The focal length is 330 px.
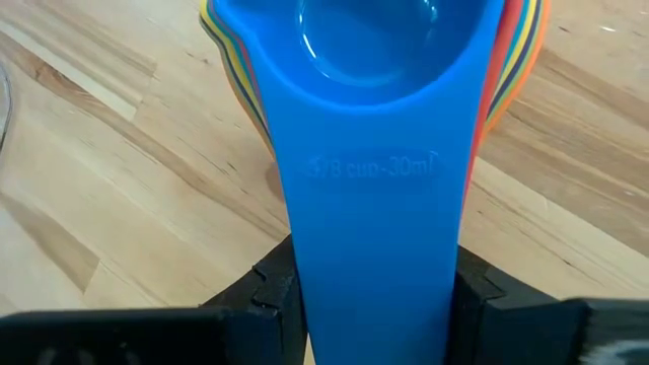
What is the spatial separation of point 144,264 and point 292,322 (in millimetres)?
185

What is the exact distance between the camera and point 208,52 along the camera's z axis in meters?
0.19

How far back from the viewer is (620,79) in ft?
0.46

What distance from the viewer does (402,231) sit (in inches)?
2.62

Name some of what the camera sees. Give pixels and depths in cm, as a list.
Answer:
- measuring cups (375,61): 6.5 cm

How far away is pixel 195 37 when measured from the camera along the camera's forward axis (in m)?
0.19

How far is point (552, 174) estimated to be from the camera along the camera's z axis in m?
0.15

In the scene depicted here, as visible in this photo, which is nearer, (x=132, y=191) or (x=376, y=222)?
(x=376, y=222)

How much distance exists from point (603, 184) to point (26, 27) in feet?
1.15

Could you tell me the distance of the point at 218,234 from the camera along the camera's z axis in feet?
0.65

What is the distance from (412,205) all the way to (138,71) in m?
0.20

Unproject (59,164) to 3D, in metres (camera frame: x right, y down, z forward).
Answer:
(-0.188, -0.013, 0.224)

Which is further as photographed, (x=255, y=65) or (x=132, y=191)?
(x=132, y=191)

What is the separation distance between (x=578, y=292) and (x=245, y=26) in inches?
6.93

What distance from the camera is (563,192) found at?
0.15 meters

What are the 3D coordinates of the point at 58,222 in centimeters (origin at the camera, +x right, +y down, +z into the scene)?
(-19.3, 2.7, 23.0)

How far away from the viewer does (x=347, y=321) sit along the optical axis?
0.08 meters

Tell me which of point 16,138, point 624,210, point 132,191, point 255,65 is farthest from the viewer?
point 16,138
